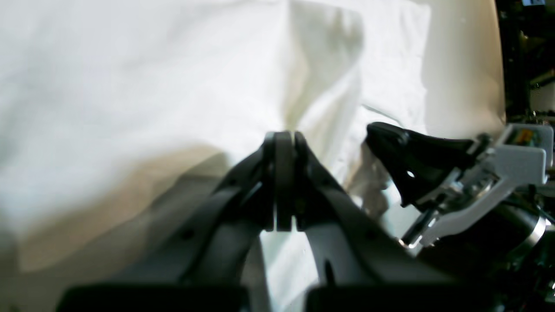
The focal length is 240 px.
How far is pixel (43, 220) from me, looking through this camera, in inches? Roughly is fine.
Approximately 4 inches.
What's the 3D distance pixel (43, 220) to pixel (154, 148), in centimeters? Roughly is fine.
About 5 centimeters apart.
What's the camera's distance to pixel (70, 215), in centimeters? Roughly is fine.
Estimated at 10 centimeters.
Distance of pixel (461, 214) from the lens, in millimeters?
180 millimeters, roughly.
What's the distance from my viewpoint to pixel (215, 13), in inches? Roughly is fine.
Roughly 6 inches.
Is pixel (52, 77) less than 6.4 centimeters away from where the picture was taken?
nope
